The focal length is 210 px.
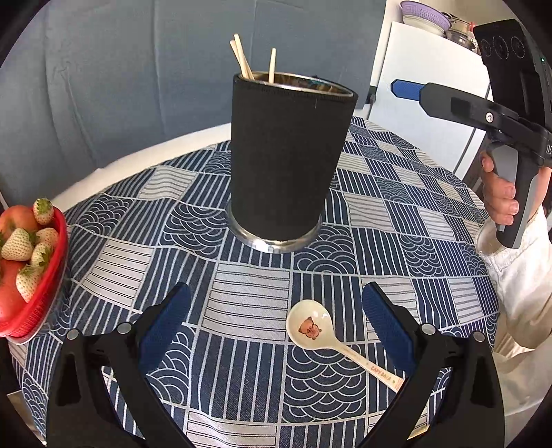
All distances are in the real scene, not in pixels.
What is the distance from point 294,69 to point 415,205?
0.428 m

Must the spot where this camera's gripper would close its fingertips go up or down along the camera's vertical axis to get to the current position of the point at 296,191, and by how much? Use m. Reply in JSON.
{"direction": "up", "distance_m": 0.063}

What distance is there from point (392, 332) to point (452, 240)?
0.331 metres

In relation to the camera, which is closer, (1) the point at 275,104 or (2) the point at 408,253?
(1) the point at 275,104

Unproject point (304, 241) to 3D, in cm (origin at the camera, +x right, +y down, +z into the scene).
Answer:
(3.3, 1.9, 23.2)

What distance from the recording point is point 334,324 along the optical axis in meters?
0.173

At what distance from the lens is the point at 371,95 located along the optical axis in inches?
28.56

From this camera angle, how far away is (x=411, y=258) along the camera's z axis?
0.238 meters

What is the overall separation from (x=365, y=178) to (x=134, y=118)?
0.433 meters

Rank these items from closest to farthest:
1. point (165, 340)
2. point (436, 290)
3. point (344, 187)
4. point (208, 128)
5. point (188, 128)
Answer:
point (165, 340)
point (436, 290)
point (344, 187)
point (188, 128)
point (208, 128)

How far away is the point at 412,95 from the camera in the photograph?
0.139 m

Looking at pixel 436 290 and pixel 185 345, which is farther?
pixel 436 290

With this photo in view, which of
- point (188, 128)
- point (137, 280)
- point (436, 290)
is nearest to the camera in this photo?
point (137, 280)

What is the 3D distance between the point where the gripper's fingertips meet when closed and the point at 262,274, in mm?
75

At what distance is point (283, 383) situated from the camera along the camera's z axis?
0.437 ft

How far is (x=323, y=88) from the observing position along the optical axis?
0.181m

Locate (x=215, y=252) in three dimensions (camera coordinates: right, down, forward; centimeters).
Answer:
(-6.2, 2.9, 21.4)

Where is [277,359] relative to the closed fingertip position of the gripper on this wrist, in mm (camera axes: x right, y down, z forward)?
(3, 75, 17)

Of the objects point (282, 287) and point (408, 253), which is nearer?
point (282, 287)

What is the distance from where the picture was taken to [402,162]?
0.445 meters

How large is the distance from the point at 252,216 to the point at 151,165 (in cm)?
23.2

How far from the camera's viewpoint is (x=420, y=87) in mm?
130

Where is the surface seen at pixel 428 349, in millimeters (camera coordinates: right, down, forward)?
(55, 45, 51)

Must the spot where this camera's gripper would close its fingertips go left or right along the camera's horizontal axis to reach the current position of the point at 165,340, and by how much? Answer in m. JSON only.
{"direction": "left", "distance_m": 0.047}

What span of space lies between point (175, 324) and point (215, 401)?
9.2 centimetres

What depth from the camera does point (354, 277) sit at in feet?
0.693

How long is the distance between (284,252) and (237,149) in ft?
0.378
